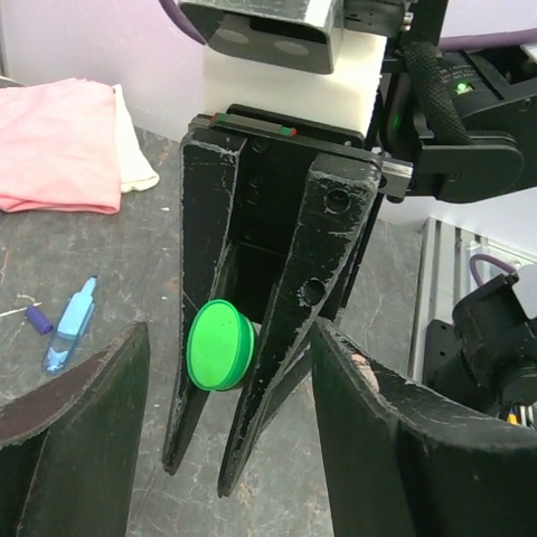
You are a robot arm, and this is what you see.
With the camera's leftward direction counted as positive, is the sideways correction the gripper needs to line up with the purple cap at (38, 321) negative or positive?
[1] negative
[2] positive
2

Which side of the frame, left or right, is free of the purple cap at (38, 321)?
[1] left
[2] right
2

